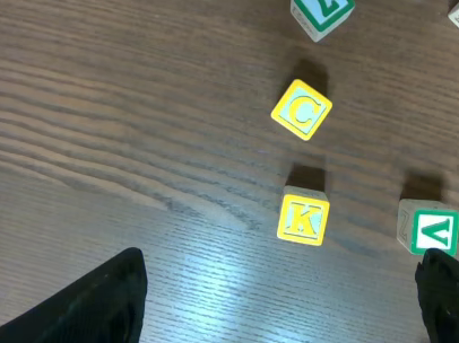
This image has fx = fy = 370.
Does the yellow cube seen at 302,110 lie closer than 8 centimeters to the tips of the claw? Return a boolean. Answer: false
